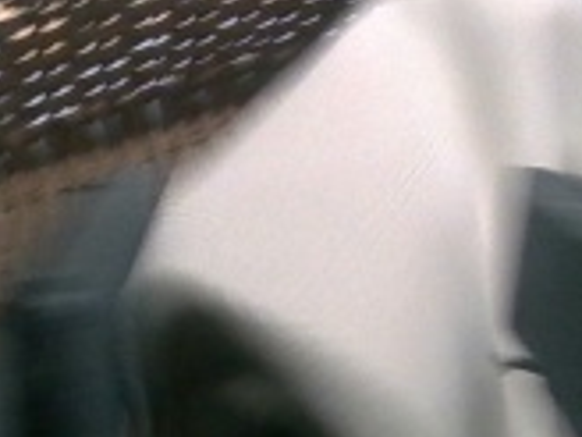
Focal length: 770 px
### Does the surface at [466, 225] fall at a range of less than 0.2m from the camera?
Yes

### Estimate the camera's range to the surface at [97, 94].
0.323m

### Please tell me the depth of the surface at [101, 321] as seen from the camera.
0.085m

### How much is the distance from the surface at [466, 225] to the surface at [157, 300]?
0.048m

